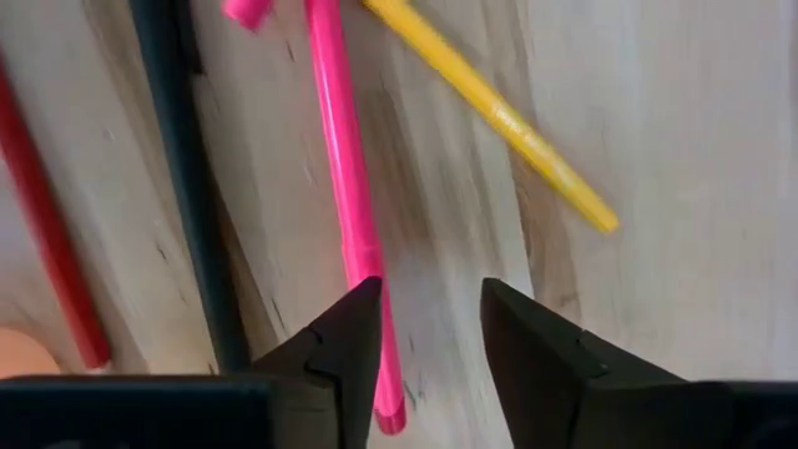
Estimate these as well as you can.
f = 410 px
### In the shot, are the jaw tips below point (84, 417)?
no

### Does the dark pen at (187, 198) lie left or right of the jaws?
left

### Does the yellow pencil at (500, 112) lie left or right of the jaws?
right

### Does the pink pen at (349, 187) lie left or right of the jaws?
left

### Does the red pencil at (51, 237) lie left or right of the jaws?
left

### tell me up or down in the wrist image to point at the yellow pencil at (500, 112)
up

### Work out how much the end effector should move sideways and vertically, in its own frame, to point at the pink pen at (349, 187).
left: 2.5 cm, up: 2.7 cm

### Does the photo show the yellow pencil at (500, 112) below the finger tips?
no

